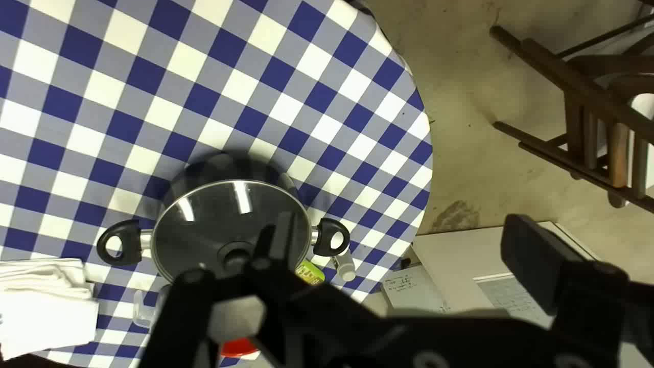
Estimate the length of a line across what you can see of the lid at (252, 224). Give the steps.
Physical size ≈ 23.0 cm
Opposite edges: (152, 237), (308, 218)
Apparent size = √((308 − 152)² + (237 − 218)²) = 157 px
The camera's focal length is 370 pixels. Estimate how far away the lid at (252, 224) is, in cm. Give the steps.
Distance from the camera = focal length × physical size ÷ apparent size = 370 × 23.0 ÷ 157 = 54.2 cm
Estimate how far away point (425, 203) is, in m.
0.797
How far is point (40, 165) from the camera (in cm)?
55.5
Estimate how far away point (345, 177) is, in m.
0.706
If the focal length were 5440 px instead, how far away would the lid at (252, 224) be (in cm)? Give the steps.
Distance from the camera = focal length × physical size ÷ apparent size = 5440 × 23.0 ÷ 157 = 796.9 cm
